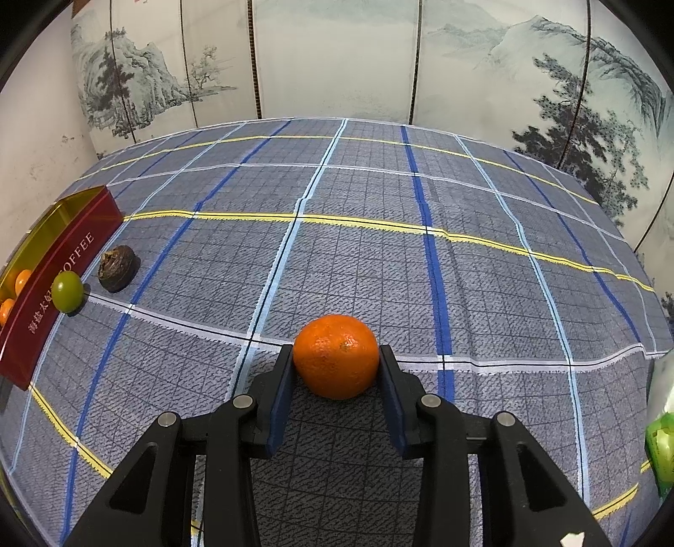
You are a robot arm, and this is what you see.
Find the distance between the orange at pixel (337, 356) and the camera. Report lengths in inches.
3.9 in, roughly.
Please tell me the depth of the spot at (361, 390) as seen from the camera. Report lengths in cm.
It's roughly 10.4 cm from the lens.
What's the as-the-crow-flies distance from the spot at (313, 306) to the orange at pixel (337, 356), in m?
Around 0.053 m.
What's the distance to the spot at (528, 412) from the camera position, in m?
Approximately 0.099 m.
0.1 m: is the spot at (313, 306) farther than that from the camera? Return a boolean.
True
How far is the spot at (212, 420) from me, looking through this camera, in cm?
Looks like 6.5 cm.
